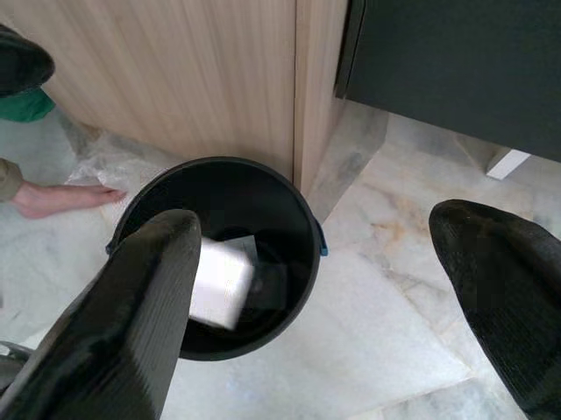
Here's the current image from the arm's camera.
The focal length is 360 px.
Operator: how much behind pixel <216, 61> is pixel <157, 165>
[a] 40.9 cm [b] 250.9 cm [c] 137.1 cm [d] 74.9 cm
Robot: a
